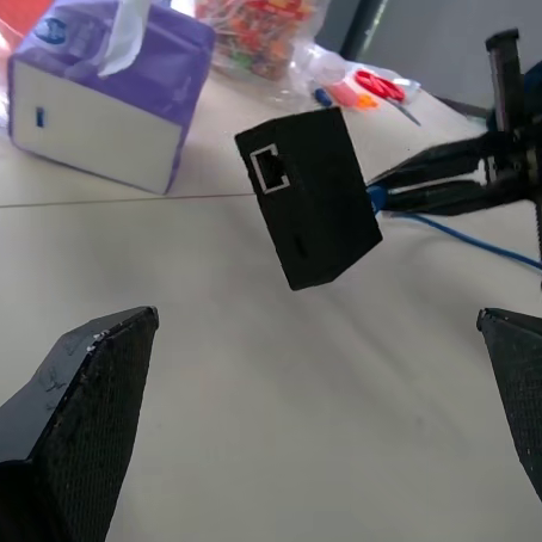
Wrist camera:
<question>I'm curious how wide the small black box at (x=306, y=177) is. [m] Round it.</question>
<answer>0.04 m</answer>
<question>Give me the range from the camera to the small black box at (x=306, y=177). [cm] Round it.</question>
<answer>18 cm</answer>
